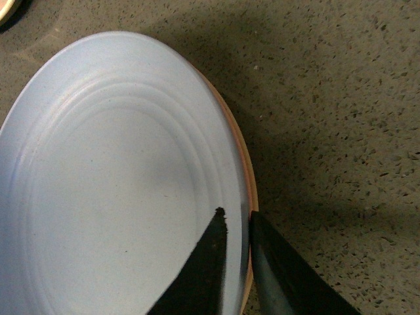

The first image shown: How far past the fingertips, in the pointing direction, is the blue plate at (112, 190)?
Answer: about 5.7 centimeters
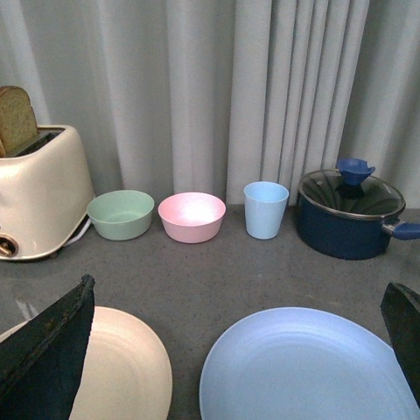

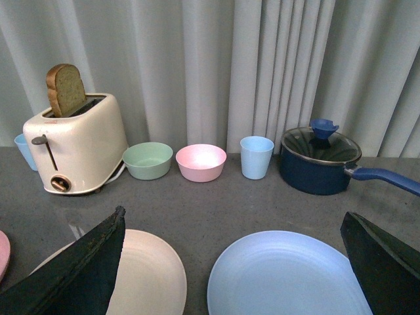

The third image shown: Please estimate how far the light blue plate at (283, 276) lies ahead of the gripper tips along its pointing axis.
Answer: about 17.1 centimeters
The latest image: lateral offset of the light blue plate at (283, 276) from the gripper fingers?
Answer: right by 9.9 centimeters
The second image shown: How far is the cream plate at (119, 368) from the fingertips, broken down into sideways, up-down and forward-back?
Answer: left by 10.3 centimeters, down by 26.3 centimeters, forward by 16.5 centimeters
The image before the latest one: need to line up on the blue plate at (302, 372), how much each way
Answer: right by 9.6 centimeters, down by 27.1 centimeters
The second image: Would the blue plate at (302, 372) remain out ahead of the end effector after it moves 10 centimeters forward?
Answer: yep
